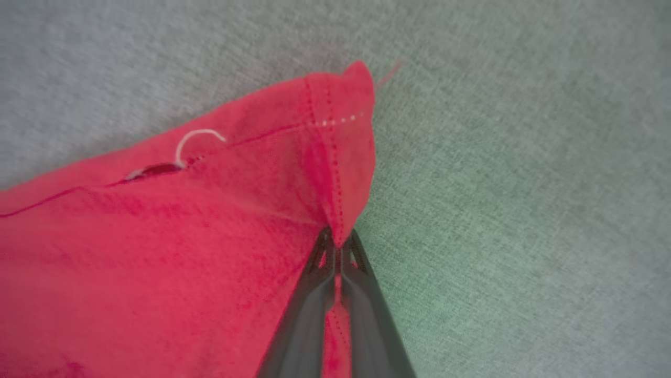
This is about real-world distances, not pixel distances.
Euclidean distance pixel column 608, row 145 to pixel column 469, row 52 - 5.5 centimetres
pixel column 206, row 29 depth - 7.6 centimetres
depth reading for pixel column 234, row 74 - 8.0 centimetres
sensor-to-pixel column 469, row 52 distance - 7.5 centimetres
